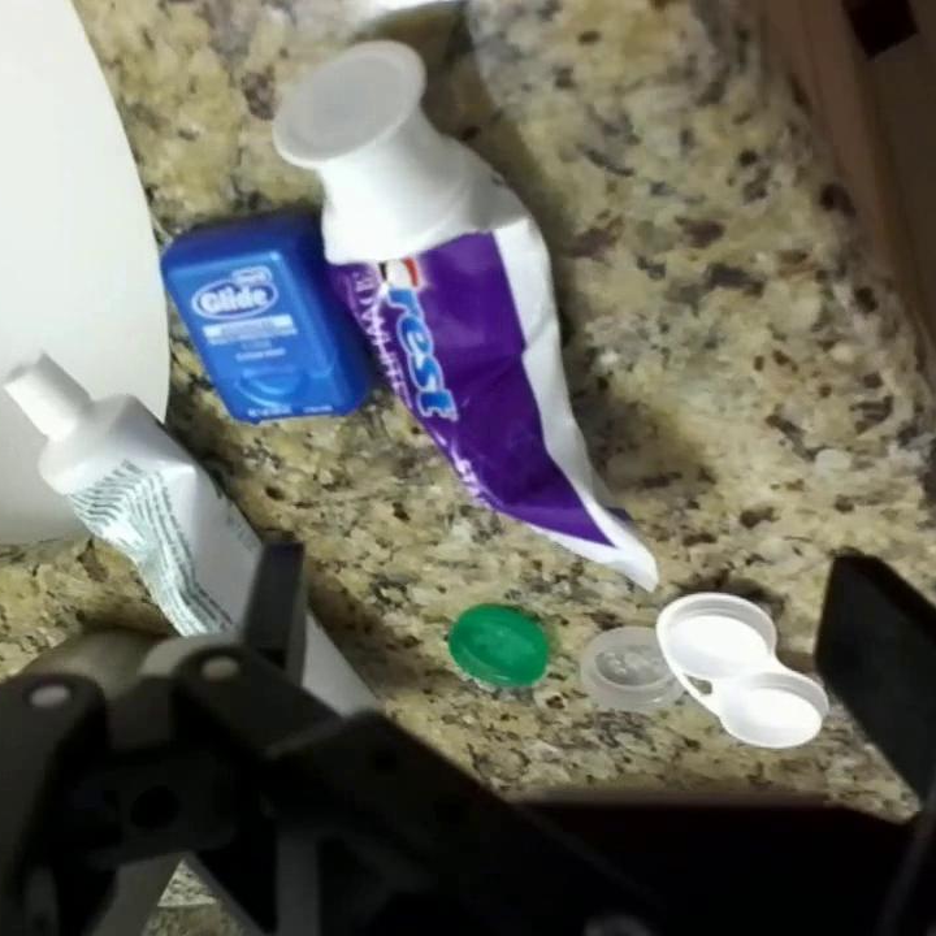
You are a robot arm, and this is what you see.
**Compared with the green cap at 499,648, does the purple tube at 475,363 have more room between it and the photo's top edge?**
no

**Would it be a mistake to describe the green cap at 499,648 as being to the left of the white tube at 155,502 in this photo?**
yes

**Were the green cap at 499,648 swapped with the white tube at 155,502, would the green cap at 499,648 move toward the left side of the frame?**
yes

